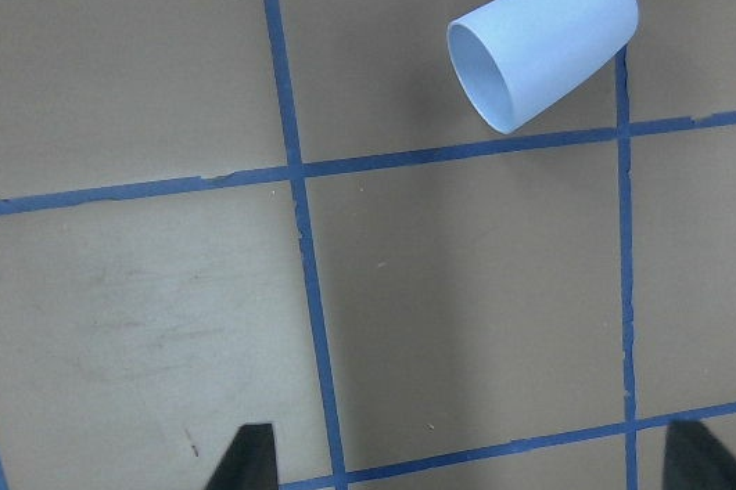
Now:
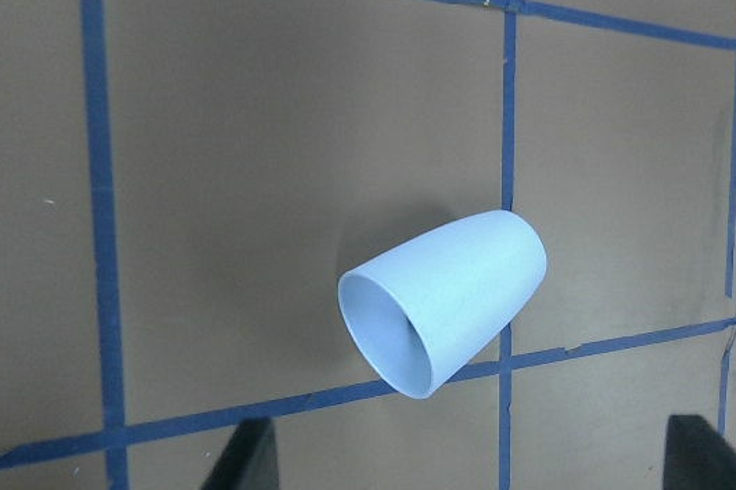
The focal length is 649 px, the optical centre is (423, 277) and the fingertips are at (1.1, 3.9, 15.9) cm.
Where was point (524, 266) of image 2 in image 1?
[613, 15]
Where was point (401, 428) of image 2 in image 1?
[520, 183]
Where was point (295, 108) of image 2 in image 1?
out of view
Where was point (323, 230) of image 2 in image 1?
out of view
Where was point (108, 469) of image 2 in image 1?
[294, 194]
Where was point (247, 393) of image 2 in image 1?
[388, 144]
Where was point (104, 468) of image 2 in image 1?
[291, 193]
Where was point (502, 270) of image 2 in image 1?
[586, 16]
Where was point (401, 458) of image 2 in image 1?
[521, 210]
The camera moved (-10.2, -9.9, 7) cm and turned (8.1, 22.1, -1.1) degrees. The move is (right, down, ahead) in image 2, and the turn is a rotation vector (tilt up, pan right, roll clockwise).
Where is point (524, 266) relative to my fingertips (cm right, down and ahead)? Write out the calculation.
Match in image 1: (613, 15)
Lens distortion: small
Without the rotation = (613, 15) rotated by (-8.1, -22.1, 1.1) degrees = (358, 126)
Parallax in x = 358 − 524 = -166 px
Pixels from centre = 358 − 423 = -65 px
Depth = (focal length × move right − pixels from centre × move ahead) / parallax = (649 × (-10.2) − (-65) × 7) / (-166) = (-6619.8 − (-455)) / (-166) = -6164.8 / (-166) = 37.1 cm
Right of the camera = (x − centre x) × depth / focal length = (524 − 423) × 37.1 / 649 = 5.8 cm
Down from the camera = (y − centre y) × depth / focal length = (266 − 277) × 37.1 / 649 = -0.6 cm
From the fingertips = (right, down, depth) − fingertips = (5.8, -0.6, 37.1) − (1.1, 3.9, 15.9) = (4.7, -4.5, 21.2) cm
Would closing now pinch that exact spot? no
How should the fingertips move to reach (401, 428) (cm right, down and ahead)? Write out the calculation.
Match in image 1: (520, 183)
Lens distortion: small
Without the rotation = (520, 183) rotated by (-8.1, -22.1, 1.1) degrees = (267, 275)
Parallax in y = 275 − 428 = -153 px
Pixels from centre = 275 − 277 = -2 px
Depth = (focal length × move down − pixels from centre × move ahead) / parallax = (649 × (-9.9) − (-2) × 7) / (-153) = (-6425.1 − (-14)) / (-153) = -6411.1 / (-153) = 41.9 cm
Right of the camera = (x − centre x) × depth / focal length = (401 − 423) × 41.9 / 649 = -1.4 cm
Down from the camera = (y − centre y) × depth / focal length = (428 − 277) × 41.9 / 649 = 9.7 cm
From the fingertips = (right, down, depth) − fingertips = (-1.4, 9.7, 41.9) − (1.1, 3.9, 15.9) = (-2.5, 5.8, 26.0) cm
Would closing now pinch that exact spot? no
